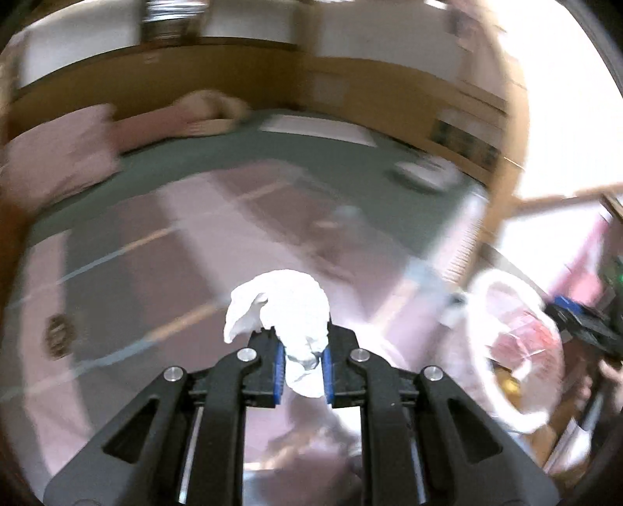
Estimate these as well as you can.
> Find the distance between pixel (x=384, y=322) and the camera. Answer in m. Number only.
0.321
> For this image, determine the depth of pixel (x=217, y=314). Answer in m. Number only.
0.300
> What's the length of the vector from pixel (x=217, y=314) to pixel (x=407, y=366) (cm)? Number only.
26.7
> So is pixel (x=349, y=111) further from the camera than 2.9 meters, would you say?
no
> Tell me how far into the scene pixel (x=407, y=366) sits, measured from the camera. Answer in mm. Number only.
273
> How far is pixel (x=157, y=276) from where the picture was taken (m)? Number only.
0.328
